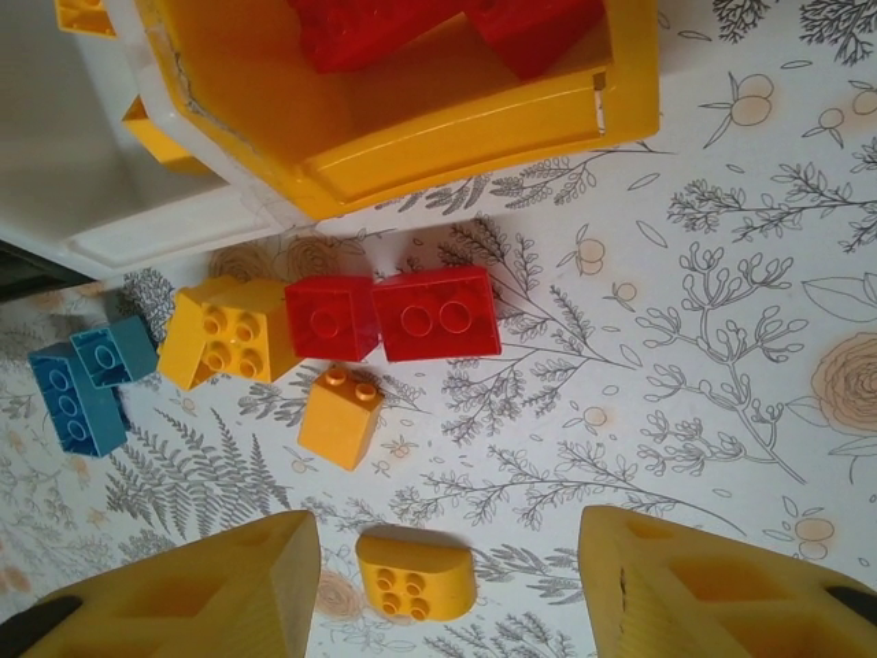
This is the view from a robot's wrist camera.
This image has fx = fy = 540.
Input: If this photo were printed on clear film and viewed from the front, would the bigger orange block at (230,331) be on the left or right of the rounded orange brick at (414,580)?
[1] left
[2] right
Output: 1
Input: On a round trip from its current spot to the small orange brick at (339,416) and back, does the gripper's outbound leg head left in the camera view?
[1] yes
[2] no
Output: 1
